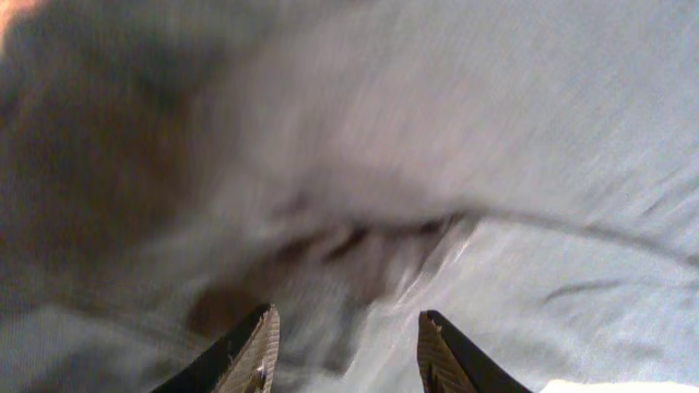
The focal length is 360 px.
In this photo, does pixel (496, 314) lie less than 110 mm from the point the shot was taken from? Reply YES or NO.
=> NO
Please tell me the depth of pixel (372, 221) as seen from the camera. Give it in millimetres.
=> 153 mm
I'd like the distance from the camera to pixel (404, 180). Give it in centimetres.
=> 15.3 cm
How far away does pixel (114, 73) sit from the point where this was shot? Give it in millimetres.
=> 107 mm
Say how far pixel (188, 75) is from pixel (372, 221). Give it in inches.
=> 3.5 in
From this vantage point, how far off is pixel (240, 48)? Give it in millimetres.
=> 117 mm
